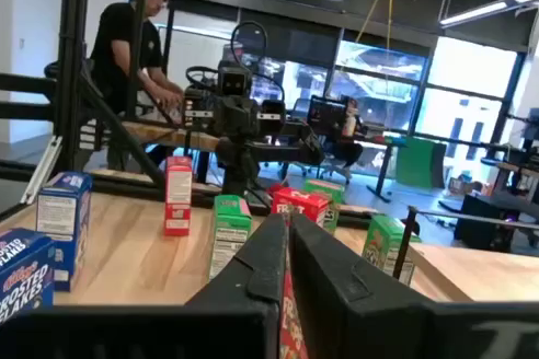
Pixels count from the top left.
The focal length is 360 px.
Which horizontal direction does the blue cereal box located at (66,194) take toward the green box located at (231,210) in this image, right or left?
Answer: right
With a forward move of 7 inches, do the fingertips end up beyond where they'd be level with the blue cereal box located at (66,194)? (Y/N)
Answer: N
